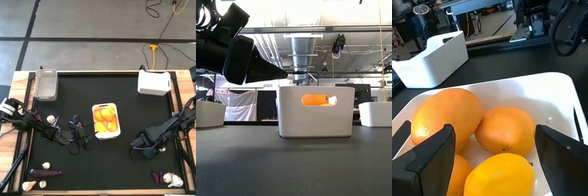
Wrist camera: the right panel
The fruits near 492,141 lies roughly 0.103 meters from the fingertips.
